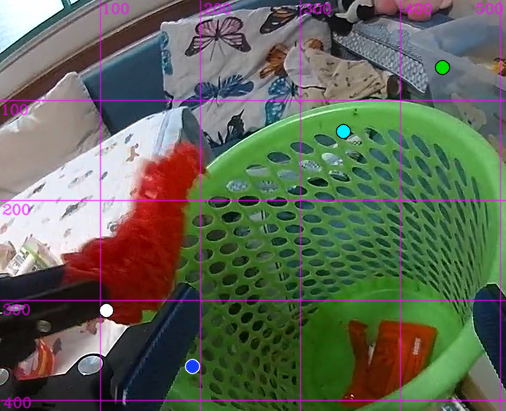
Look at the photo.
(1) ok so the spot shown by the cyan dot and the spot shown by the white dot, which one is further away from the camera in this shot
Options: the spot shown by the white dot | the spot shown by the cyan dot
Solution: the spot shown by the cyan dot
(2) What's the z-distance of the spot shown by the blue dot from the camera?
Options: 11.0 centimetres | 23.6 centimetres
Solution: 23.6 centimetres
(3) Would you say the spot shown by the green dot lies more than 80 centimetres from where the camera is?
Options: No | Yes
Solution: No
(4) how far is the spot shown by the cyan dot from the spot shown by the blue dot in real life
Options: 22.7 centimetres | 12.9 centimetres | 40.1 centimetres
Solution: 22.7 centimetres
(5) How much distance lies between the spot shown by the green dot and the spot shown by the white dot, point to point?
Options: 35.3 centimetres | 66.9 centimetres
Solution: 66.9 centimetres
